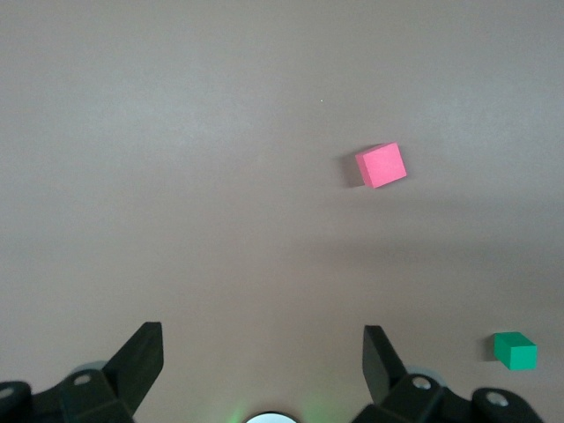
Is point (x=324, y=295) at a shallower depth than the pink cube at (x=382, y=166)? No.
What's the distance from my viewpoint to the green cube at (x=515, y=351)? Round it. Use a full sentence. The green cube at (x=515, y=351) has a depth from the camera of 64 cm.
What is the depth value of point (x=294, y=74)? Round it. Tell me briefly. In camera coordinates, point (x=294, y=74) has a depth of 59 cm.
Tell me how far into the scene point (x=201, y=38) sits, measured from the camera. Round it. Tell me briefly. The scene depth at point (x=201, y=38) is 58 cm.
For the log: distance between the pink cube at (x=382, y=166) and the green cube at (x=515, y=351)? Round it. Use a full sentence. The green cube at (x=515, y=351) lies at a distance from the pink cube at (x=382, y=166) of about 44 cm.
How far does the camera sit from point (x=515, y=238)? Round it. Use a full sentence. From the look of it, point (x=515, y=238) is 65 cm from the camera.
